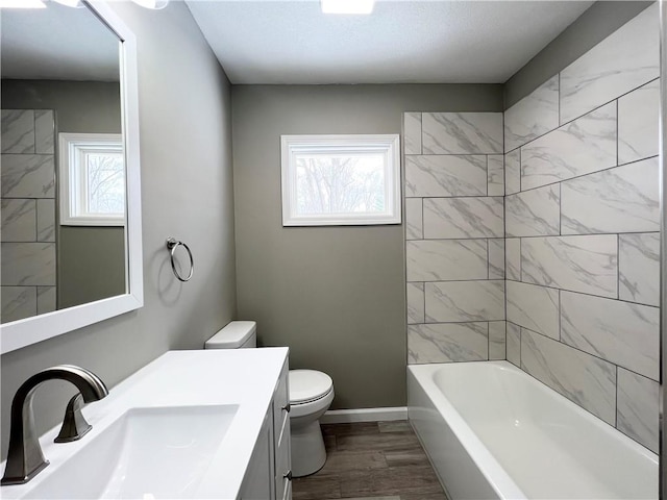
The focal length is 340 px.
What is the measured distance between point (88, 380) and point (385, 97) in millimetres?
2559

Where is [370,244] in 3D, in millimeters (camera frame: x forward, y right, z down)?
(2604, 283, -44)

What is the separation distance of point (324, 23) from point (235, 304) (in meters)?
1.91

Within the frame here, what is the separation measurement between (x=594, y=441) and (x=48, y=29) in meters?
2.69

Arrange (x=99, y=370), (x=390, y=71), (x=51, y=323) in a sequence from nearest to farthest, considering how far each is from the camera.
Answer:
(x=51, y=323), (x=99, y=370), (x=390, y=71)

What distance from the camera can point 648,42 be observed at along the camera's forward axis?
1.43m

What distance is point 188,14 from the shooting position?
5.71 ft

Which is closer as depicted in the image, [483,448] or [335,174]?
[483,448]

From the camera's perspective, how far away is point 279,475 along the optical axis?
4.14 ft

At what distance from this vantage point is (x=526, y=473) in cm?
184

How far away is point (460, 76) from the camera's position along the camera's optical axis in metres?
2.52

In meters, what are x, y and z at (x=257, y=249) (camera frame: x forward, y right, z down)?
(2.58, -0.57, 0.00)

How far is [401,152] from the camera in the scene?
2600 mm

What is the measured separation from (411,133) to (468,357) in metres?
1.77

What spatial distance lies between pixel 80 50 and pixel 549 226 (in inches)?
93.7

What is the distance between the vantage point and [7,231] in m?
0.71

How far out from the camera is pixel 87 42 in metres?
0.99

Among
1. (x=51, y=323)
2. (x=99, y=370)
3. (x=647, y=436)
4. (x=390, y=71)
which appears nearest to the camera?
(x=51, y=323)

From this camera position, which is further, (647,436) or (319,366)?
(319,366)

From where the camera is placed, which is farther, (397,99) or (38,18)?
(397,99)

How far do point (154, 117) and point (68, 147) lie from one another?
52 cm

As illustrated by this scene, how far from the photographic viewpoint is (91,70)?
1.01m

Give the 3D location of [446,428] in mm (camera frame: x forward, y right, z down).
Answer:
(1778, 590, 933)
